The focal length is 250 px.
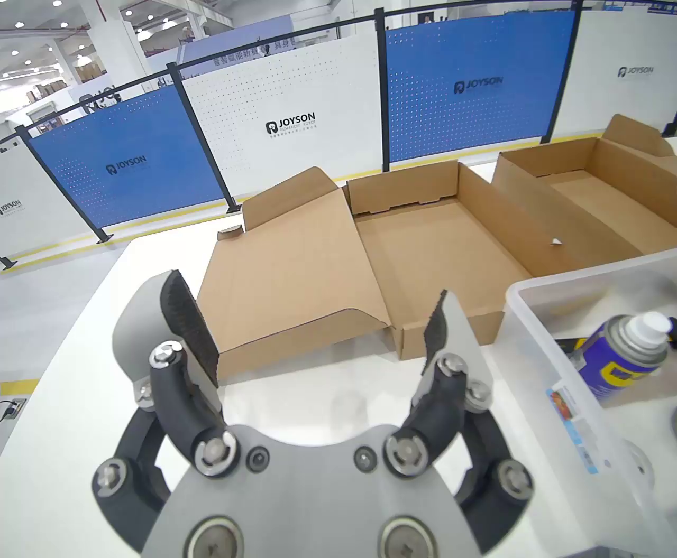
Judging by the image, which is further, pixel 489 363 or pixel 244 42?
pixel 244 42

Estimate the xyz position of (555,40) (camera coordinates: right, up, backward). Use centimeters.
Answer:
(181.8, 185.9, -168.8)

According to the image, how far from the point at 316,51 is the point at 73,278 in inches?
105.69

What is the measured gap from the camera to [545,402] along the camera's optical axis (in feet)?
0.62

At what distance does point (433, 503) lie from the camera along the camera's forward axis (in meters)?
0.05

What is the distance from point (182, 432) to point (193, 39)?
9.835ft

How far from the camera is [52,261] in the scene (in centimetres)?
243.8

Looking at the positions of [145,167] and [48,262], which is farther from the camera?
[48,262]

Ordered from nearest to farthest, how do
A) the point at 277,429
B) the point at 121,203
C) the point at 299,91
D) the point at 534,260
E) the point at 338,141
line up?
the point at 277,429, the point at 534,260, the point at 299,91, the point at 338,141, the point at 121,203

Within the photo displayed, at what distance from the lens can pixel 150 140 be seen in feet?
6.64

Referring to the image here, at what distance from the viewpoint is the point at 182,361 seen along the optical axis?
83 mm

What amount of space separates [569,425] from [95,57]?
3511 millimetres

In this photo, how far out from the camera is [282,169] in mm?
2298

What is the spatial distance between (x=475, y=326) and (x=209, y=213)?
2652 mm

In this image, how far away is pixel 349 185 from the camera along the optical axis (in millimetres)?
459

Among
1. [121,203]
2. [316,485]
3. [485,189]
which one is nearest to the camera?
[316,485]

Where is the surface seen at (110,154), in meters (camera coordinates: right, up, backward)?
(-1.789, 1.094, -2.052)

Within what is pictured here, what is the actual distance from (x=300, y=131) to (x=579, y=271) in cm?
226.5

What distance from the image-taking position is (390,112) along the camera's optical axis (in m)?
1.99

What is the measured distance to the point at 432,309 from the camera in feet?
1.06

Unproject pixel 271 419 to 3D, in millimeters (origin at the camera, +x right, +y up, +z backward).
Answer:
(-52, -146, -266)

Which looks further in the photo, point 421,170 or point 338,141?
point 338,141

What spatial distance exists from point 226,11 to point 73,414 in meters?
2.93
